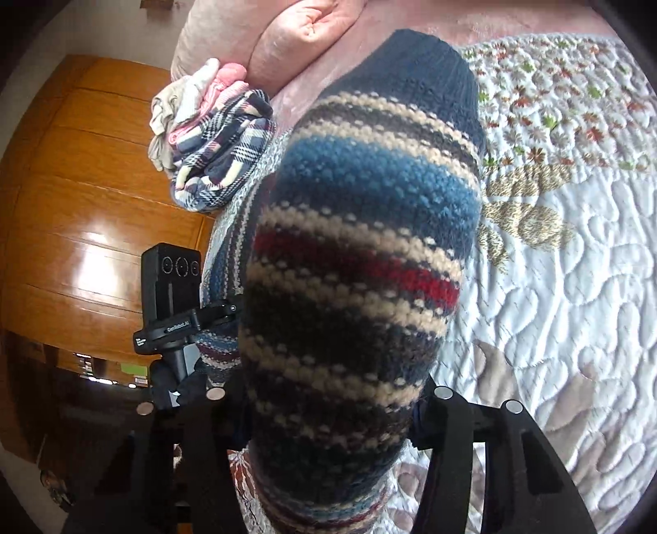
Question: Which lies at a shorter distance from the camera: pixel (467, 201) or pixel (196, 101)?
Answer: pixel (467, 201)

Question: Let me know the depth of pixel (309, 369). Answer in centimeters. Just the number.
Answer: 7

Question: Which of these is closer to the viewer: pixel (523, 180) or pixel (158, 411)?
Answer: pixel (158, 411)

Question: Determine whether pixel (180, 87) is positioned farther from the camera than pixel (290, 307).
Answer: yes

